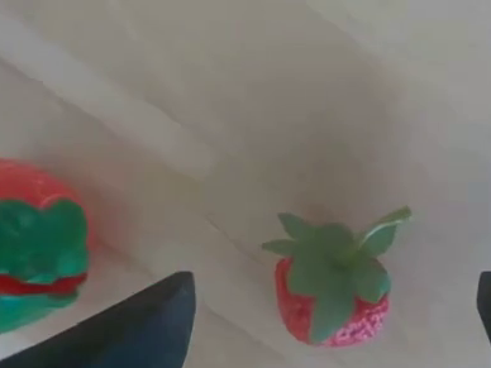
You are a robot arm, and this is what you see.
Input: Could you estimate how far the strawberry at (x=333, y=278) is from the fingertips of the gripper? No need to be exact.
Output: roughly 0.01 m
